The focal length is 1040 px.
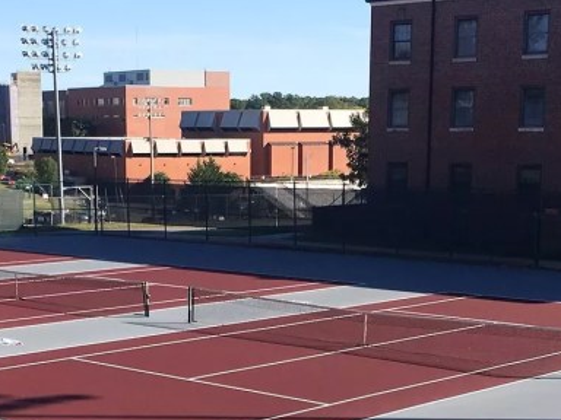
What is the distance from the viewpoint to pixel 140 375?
21494mm

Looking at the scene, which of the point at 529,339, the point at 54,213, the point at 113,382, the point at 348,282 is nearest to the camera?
the point at 113,382

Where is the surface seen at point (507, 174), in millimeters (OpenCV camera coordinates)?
(10706, -1665, 49767)

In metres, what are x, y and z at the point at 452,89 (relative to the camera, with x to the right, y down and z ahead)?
(8.36, -5.87, 51.51)

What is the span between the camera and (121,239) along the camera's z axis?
53923mm

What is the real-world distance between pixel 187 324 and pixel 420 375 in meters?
8.14

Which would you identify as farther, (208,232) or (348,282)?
(208,232)

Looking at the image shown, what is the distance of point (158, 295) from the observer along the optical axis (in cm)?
3387

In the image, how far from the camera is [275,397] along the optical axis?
65.2 feet

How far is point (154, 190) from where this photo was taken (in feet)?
237

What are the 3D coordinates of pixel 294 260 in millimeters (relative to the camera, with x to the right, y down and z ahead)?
(589, 2232, 45639)

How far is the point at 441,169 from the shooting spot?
52.2m

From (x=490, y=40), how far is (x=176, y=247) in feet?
58.9

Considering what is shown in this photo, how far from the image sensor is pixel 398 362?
23.5 meters

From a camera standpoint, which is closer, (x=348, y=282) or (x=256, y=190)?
(x=348, y=282)

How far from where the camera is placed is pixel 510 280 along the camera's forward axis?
39508 mm

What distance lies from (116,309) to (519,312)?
12020 mm

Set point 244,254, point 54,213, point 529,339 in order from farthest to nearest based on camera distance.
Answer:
point 54,213, point 244,254, point 529,339

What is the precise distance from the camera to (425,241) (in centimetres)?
4873

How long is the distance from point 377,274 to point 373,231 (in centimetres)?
1011

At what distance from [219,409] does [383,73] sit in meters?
37.2

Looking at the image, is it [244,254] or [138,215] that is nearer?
[244,254]

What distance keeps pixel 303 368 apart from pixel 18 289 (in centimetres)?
1449
